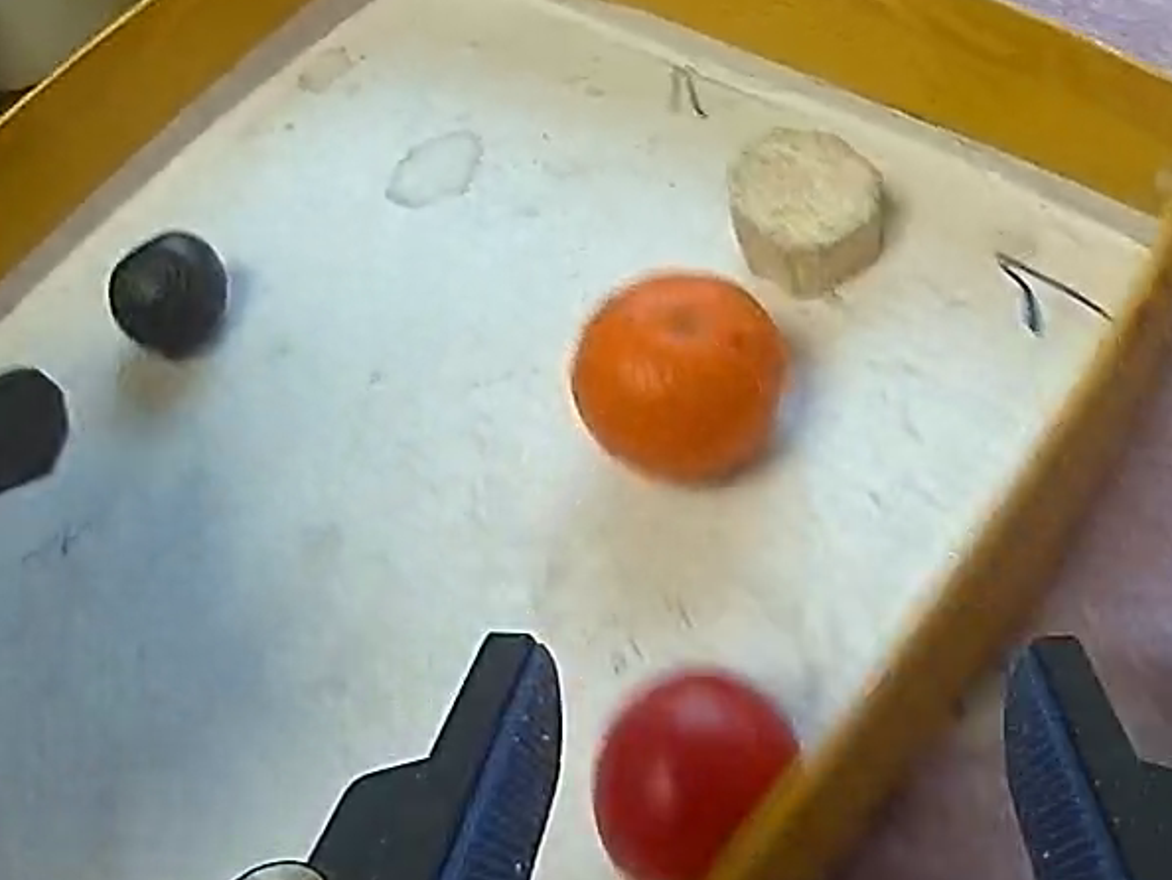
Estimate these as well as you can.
The estimated width of the small orange @ (675, 366) is 3 cm.
Of the pair the red fruit @ (697, 748) and the small orange @ (675, 366), the one farther out is the small orange.
The straight-line distance between the red fruit @ (697, 748) and the small orange @ (675, 366) is 6 cm.
